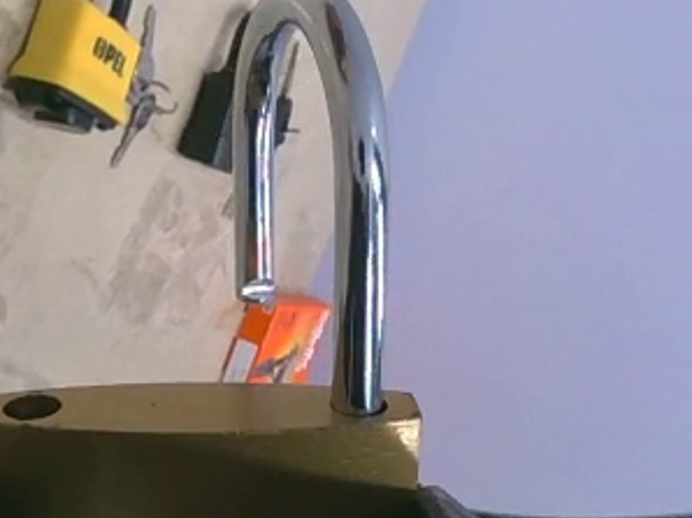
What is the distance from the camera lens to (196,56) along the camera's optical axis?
0.467 meters

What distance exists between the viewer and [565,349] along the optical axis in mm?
844

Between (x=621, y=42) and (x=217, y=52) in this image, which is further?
(x=621, y=42)

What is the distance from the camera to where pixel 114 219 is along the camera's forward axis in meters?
0.443

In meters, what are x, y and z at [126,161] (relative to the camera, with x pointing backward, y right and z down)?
(-0.437, -0.107, -0.047)

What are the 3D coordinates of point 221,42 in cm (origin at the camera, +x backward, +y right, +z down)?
(-48.8, -6.7, -11.4)

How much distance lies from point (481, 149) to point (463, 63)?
0.286 feet

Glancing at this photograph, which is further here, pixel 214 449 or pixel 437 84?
pixel 437 84

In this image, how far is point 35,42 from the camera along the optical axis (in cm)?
32.4

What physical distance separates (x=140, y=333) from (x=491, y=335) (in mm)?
422

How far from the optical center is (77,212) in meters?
0.408

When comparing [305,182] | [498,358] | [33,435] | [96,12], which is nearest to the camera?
[33,435]

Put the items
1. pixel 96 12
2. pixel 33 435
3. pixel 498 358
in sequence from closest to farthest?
pixel 33 435 → pixel 96 12 → pixel 498 358

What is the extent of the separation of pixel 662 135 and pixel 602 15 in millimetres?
128

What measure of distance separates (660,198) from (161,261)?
517 mm

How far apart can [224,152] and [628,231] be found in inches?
19.00

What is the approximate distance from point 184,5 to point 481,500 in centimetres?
56.1

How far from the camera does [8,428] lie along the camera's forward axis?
12.4 cm

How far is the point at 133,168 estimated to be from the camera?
17.48 inches

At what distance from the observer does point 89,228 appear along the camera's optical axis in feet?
1.387

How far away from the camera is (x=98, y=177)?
41.4 centimetres

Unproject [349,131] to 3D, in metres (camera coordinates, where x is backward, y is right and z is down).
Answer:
(-0.131, 0.000, -0.018)

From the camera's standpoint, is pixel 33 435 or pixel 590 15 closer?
pixel 33 435
